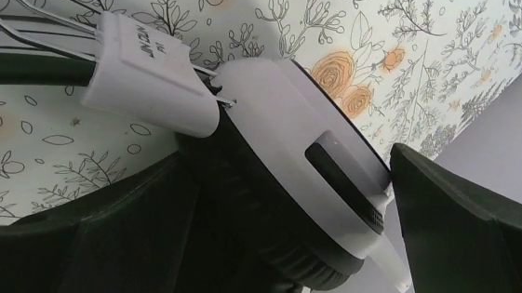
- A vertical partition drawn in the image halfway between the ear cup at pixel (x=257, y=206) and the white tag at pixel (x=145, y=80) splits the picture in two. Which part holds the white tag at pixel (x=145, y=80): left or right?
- Left.
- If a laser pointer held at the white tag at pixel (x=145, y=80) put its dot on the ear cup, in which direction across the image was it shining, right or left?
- Right.
